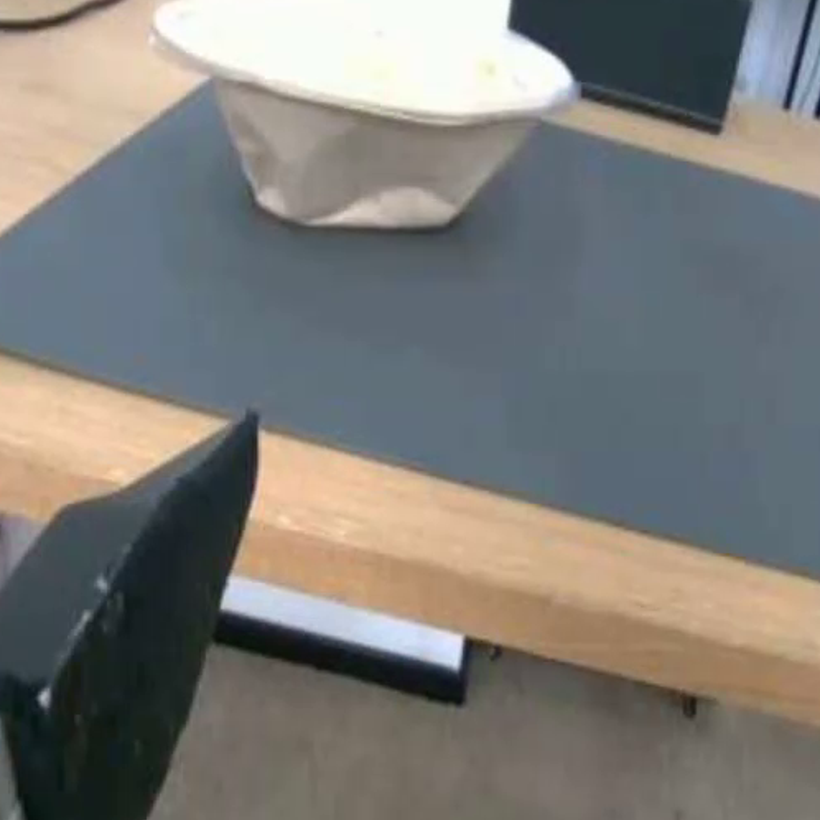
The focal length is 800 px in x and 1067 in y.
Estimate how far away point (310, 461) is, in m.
0.285
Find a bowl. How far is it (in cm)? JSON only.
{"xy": [368, 116], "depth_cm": 35.8}
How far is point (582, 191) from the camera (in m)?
0.517
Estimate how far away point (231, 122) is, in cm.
36.9
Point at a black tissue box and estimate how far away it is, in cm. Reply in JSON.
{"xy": [647, 30], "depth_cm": 65.4}
